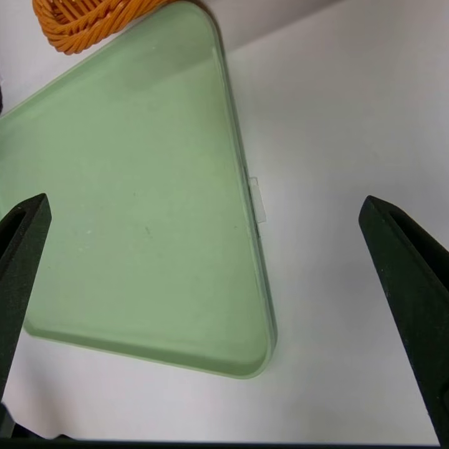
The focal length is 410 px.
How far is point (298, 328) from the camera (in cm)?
26.5
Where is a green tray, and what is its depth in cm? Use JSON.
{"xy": [119, 141], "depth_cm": 34.9}
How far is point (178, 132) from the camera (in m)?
0.303
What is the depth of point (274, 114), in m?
0.250
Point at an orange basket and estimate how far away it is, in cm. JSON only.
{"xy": [78, 20], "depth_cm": 22.8}
